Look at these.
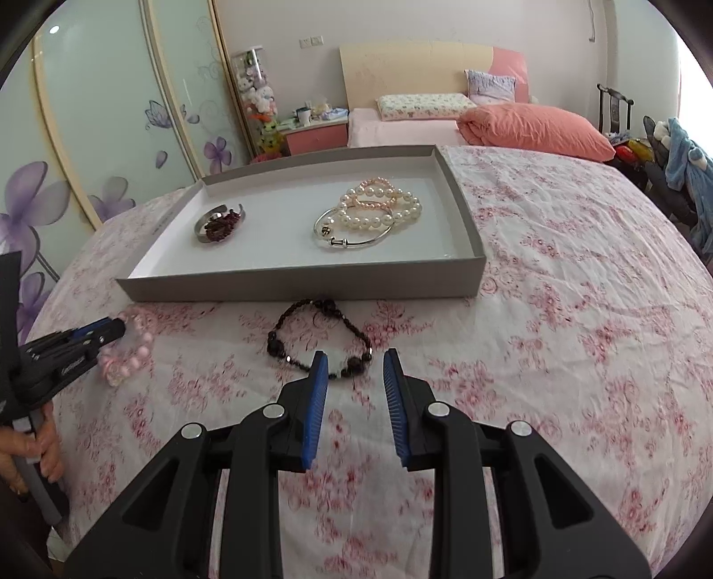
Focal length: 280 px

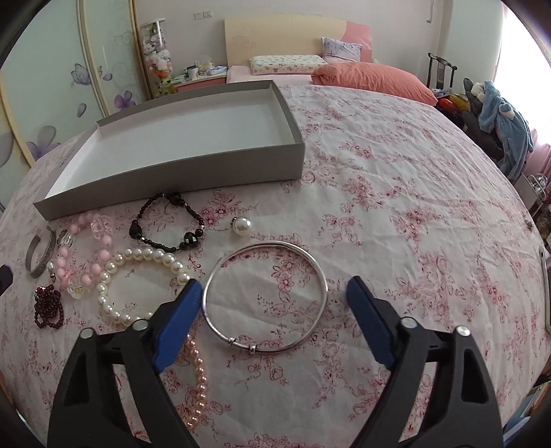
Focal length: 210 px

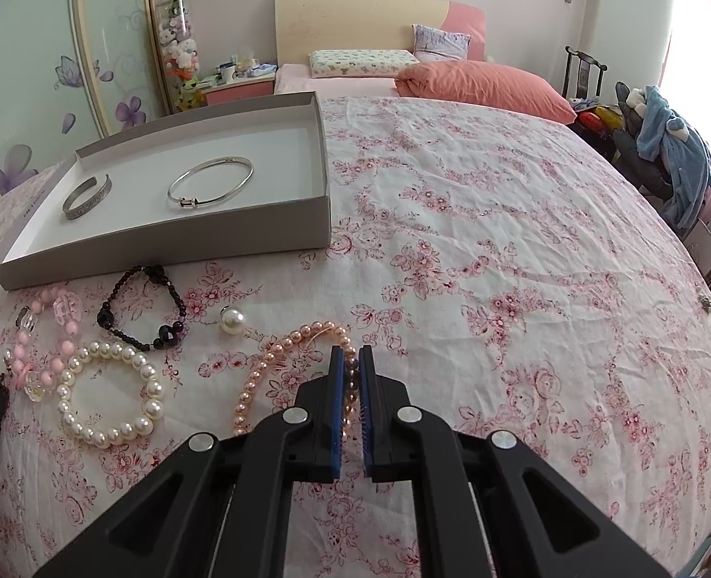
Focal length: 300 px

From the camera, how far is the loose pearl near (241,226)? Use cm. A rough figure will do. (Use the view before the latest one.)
14 centimeters.
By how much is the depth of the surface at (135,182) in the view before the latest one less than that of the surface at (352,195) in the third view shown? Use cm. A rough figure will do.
6 centimeters.
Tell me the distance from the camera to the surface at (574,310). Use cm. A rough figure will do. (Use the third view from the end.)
15 centimeters.
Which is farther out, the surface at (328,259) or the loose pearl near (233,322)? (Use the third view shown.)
The surface at (328,259).
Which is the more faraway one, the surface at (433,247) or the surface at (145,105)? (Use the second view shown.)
The surface at (145,105).
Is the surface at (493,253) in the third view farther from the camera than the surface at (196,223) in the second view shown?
Yes.
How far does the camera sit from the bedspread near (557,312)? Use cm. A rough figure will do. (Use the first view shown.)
15 centimeters.
